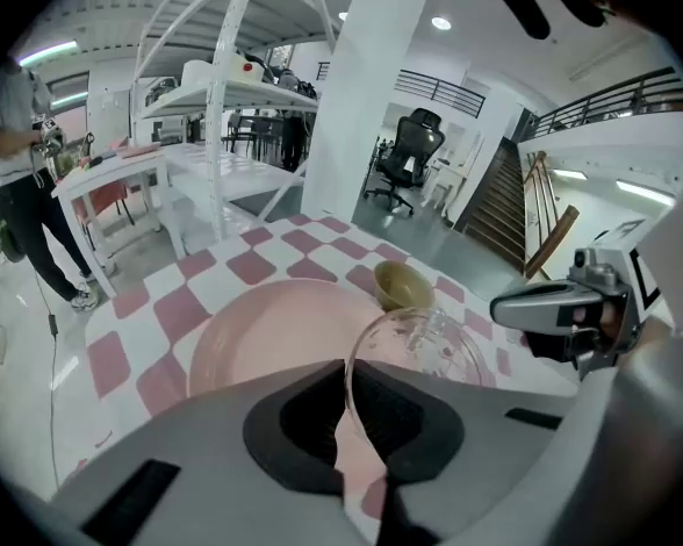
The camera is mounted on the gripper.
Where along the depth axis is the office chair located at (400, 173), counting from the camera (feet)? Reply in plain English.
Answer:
I'd estimate 5.5 feet.
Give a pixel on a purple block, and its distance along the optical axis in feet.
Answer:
I can't spot any purple block.
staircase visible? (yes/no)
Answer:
yes
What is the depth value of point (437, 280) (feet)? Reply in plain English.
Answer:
It's roughly 1.3 feet from the lens.
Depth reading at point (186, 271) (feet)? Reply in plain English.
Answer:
I'd estimate 0.8 feet.
